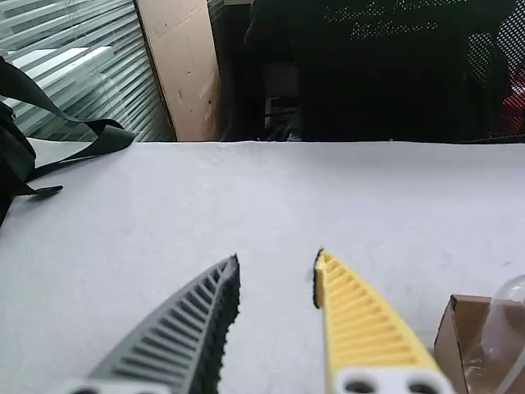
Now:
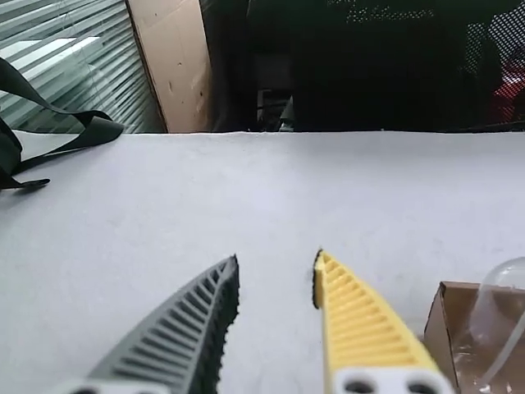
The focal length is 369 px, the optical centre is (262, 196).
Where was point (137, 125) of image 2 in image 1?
[146, 133]
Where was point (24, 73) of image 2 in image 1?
[38, 82]
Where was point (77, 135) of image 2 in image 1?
[90, 142]
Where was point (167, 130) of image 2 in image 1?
[177, 139]
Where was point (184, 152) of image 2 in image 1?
[194, 161]
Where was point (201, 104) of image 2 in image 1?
[209, 113]
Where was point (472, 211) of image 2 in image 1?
[481, 223]
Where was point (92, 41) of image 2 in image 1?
[103, 50]
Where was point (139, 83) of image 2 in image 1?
[149, 91]
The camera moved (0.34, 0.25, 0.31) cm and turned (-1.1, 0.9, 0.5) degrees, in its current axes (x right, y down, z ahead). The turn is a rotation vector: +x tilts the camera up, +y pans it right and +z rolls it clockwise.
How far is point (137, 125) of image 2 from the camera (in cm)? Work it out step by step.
Same point in image 1: (146, 133)
Lens distortion: small
Corrected for the turn = (146, 133) rotated by (1.1, -0.9, -0.5) degrees = (139, 126)
Shift in x = 139 - 137 = 2 px, too small to triangulate
Estimated depth ≈ 90.3 cm
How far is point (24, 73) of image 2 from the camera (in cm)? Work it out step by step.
Same point in image 1: (38, 82)
Lens distortion: small
Corrected for the turn = (38, 82) rotated by (1.1, -0.9, -0.5) degrees = (28, 75)
Shift in x = 28 - 24 = 4 px, too small to triangulate
Estimated depth ≈ 60.1 cm
